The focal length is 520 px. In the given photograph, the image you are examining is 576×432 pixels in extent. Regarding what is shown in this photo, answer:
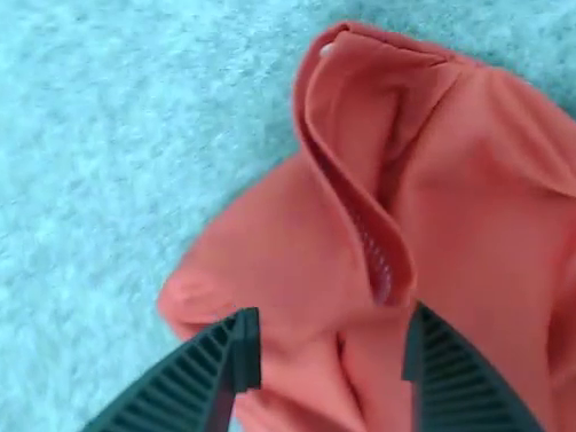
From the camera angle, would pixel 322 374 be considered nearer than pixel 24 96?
Yes

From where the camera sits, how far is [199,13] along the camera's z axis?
0.206m

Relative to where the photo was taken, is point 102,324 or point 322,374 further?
point 102,324

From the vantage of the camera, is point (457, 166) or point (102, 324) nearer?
point (457, 166)

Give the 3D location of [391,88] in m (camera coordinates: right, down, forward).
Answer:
(0.033, -0.040, 0.166)

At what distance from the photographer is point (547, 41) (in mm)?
173

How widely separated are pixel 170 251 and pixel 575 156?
143mm

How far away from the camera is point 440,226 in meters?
0.161

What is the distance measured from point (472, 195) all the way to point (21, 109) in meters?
0.188

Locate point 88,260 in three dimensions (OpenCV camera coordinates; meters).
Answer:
(-0.082, 0.018, 0.212)

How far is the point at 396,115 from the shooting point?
16.7 cm

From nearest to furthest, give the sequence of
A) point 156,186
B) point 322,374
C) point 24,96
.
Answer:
point 322,374 → point 156,186 → point 24,96

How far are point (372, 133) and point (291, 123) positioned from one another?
0.124 ft

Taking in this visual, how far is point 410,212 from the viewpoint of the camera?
0.163 meters

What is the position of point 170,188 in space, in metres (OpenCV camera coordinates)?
(-0.046, -0.011, 0.204)

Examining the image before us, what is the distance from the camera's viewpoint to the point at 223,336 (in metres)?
0.119

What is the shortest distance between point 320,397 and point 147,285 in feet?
0.279

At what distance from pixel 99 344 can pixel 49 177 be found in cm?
7.3

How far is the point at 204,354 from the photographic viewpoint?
0.359ft

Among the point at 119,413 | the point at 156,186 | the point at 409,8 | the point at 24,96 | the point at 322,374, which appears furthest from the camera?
the point at 24,96

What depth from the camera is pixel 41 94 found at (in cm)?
22.3

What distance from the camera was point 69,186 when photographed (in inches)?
8.50

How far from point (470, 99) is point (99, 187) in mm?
145
